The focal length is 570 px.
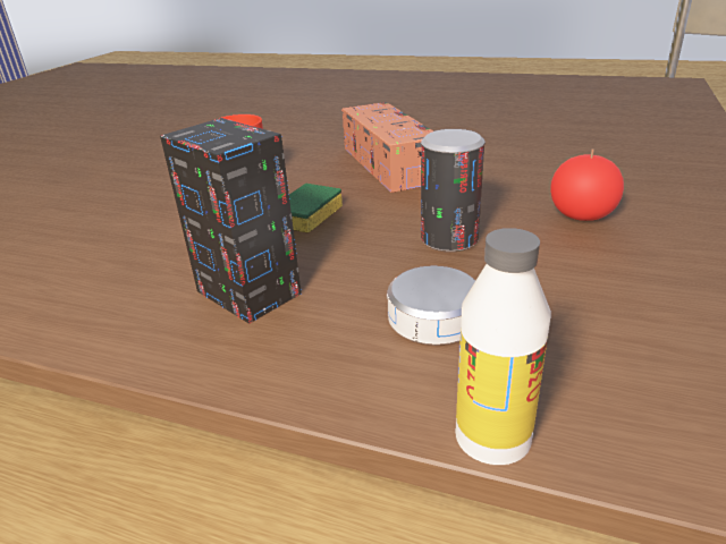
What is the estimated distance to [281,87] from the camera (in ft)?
4.42

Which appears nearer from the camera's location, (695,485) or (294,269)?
(695,485)

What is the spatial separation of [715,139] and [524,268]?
2.550ft

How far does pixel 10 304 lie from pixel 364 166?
50.2 cm

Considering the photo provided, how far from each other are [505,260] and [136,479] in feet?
3.74

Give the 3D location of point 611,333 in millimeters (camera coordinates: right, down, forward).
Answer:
(218, 54, 496)

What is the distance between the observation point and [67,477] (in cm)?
121.6

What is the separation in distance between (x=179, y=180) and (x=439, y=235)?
0.28 metres

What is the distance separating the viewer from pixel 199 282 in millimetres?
573

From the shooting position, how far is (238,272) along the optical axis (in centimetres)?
50.4

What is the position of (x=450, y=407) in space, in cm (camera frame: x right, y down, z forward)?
(6.7, 10.3, 42.9)

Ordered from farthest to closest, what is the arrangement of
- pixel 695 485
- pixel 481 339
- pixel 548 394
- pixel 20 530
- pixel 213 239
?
pixel 20 530 > pixel 213 239 > pixel 548 394 > pixel 695 485 > pixel 481 339

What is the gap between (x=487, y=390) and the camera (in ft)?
1.15

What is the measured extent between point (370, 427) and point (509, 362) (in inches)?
5.11

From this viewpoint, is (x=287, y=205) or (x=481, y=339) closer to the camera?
(x=481, y=339)

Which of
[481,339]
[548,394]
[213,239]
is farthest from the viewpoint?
[213,239]

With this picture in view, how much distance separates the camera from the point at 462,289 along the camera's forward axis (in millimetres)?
504

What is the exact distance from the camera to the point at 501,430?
0.36 m

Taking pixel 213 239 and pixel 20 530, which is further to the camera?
pixel 20 530

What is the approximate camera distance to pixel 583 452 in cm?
38.7

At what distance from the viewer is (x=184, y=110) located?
121.3cm

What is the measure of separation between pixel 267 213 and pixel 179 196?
87 mm

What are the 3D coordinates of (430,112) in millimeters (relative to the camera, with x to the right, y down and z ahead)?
(132, -312, 1108)
